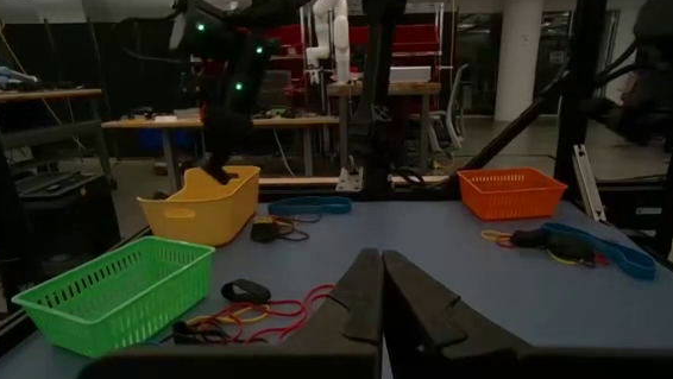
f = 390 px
nearer the camera? pixel (67, 269) or pixel (258, 24)
Answer in JSON. -> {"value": "pixel (258, 24)"}
Pixel (55, 111) is how far from the camera in m? Answer in JSON. -> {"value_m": 3.60}
Depth estimate for pixel (419, 93), please. (Unit: m) Answer in JSON. -> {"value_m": 2.55}
